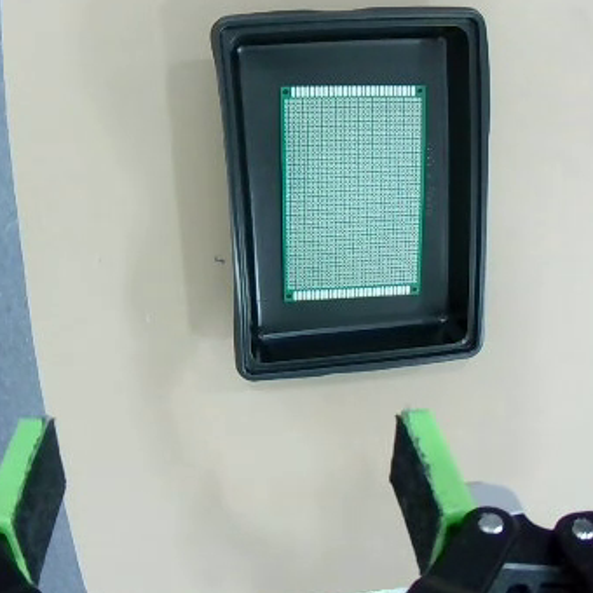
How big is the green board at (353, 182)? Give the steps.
Real size ~ 11.8 cm
Endpoints: (353, 86), (353, 297)
Size in pixels = 297 - 86 = 211 px
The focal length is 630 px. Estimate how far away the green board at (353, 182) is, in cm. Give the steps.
Depth = focal length * real size / size in pixels = 630 * 11.8 / 211 = 35.2 cm
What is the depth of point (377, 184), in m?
0.336
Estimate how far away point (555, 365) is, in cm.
37.2
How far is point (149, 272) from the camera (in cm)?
35.0
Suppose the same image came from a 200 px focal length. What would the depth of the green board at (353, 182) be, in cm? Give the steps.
Depth = focal length * real size / size in pixels = 200 * 11.8 / 211 = 11.2 cm
